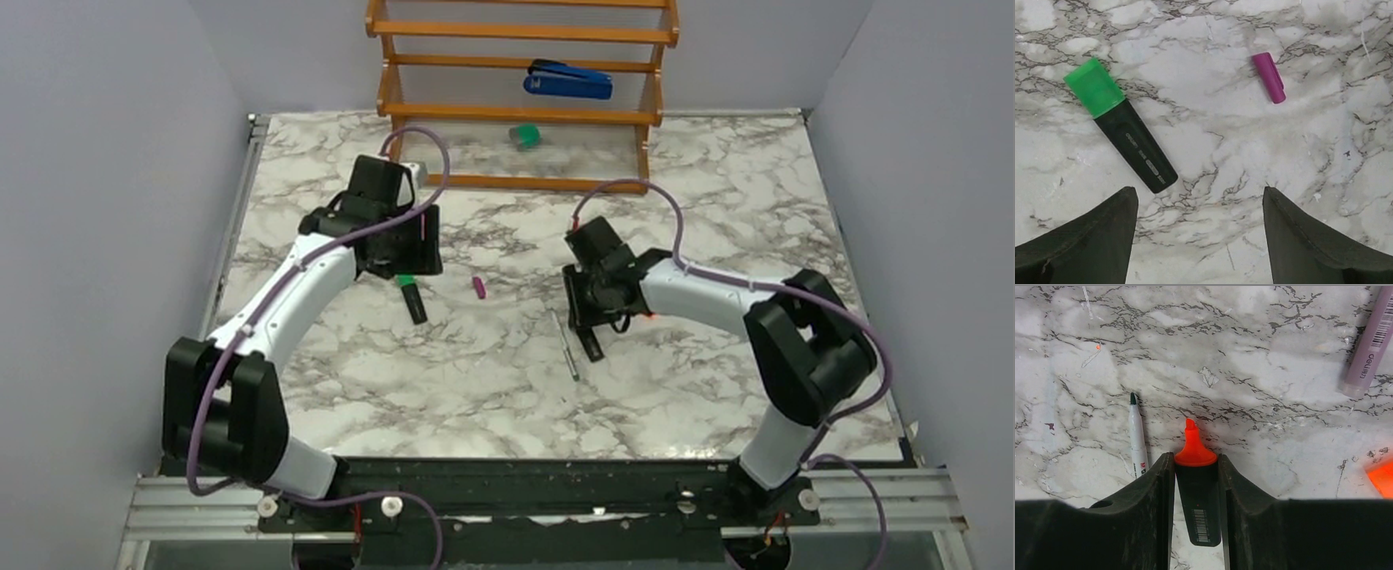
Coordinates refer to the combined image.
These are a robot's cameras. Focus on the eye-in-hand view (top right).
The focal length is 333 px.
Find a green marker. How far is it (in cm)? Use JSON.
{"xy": [1135, 148], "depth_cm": 24.0}
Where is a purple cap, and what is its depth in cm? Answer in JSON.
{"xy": [1269, 77], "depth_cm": 25.2}
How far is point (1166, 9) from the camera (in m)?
0.232
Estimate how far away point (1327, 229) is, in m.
0.096
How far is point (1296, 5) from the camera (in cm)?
25.1
